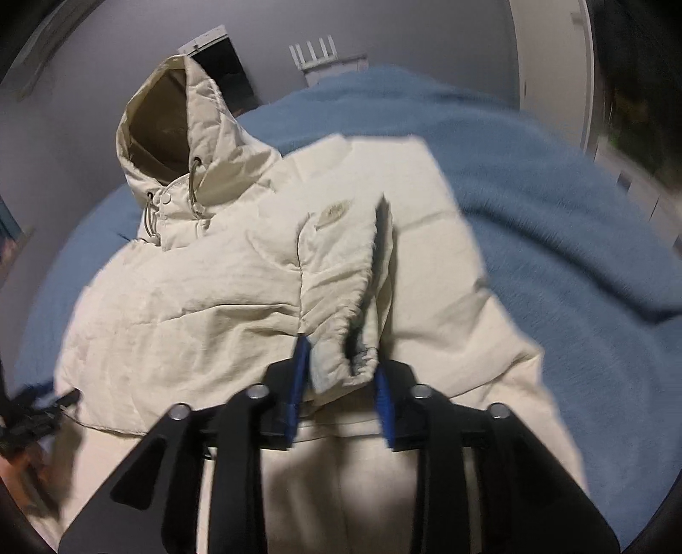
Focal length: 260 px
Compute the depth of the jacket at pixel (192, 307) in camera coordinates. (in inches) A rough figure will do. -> Looks like 6 in.
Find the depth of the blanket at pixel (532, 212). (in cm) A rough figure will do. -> Looks like 17 cm.
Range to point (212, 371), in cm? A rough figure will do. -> Estimated at 13 cm.
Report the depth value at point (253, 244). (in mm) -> It's roughly 165 mm from the lens.
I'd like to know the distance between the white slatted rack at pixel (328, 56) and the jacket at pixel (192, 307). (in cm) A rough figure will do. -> I'd say 170 cm.
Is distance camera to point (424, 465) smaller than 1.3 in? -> nope
